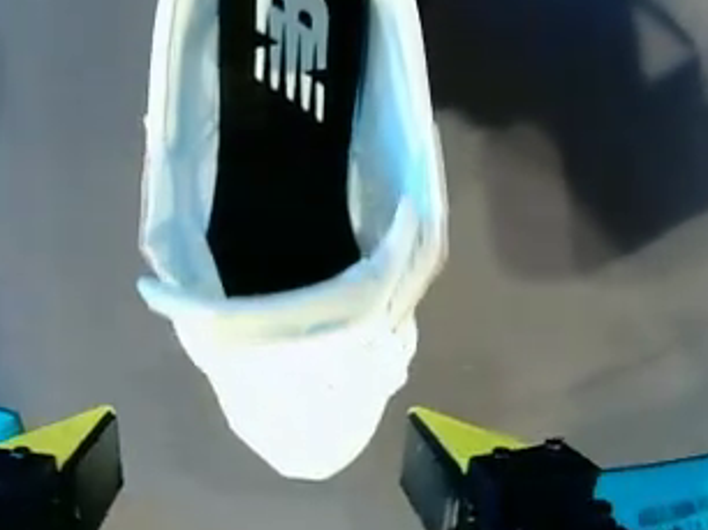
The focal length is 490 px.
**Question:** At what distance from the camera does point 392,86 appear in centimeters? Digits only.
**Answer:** 14.8

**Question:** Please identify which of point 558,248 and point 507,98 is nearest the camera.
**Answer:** point 507,98

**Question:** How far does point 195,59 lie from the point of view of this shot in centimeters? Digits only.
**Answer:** 15.6

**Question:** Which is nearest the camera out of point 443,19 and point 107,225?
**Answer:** point 443,19

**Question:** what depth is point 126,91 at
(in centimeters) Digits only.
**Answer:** 21.8

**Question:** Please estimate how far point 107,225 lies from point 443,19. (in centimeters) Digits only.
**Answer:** 20.9

